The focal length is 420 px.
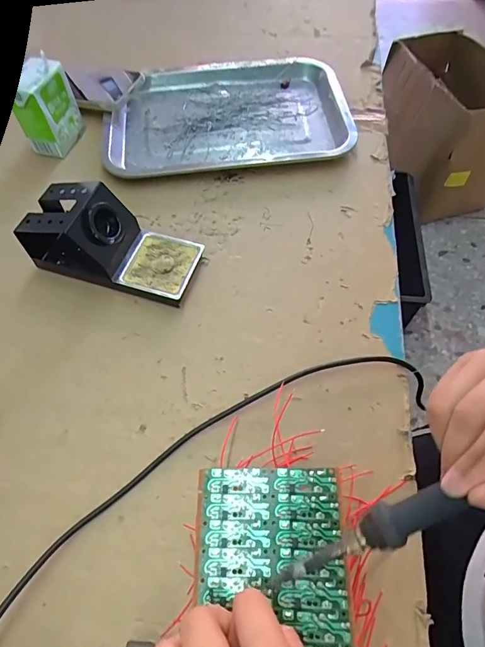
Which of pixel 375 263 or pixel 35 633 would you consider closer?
pixel 35 633

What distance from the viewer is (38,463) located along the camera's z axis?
1.110 ft

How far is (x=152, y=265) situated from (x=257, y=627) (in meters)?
0.316

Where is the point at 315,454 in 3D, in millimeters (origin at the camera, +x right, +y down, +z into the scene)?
(60, 106, 337)

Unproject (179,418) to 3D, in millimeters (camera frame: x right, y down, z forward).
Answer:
(-54, 81, 355)

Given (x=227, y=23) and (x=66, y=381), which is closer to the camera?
(x=66, y=381)

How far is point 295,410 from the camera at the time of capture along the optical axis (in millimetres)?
356

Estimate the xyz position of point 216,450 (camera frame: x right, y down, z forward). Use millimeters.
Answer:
(-21, 105, 342)

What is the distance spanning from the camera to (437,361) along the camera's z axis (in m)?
1.184

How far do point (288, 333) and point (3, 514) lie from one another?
277mm

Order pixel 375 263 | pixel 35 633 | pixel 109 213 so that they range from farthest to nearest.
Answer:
1. pixel 375 263
2. pixel 109 213
3. pixel 35 633

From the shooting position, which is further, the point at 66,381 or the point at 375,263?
the point at 375,263

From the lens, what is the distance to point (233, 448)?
0.343 m

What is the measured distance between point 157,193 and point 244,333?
0.212 metres

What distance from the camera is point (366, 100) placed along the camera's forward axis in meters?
0.562

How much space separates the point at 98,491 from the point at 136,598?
80 millimetres

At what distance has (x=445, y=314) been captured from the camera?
1261 millimetres

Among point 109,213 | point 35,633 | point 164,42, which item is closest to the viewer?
point 35,633

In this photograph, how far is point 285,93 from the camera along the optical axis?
0.569 meters

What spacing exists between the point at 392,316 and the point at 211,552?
0.264 meters

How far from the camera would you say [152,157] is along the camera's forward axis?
20.35 inches

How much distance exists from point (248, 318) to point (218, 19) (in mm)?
521

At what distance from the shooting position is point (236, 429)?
35.0 cm
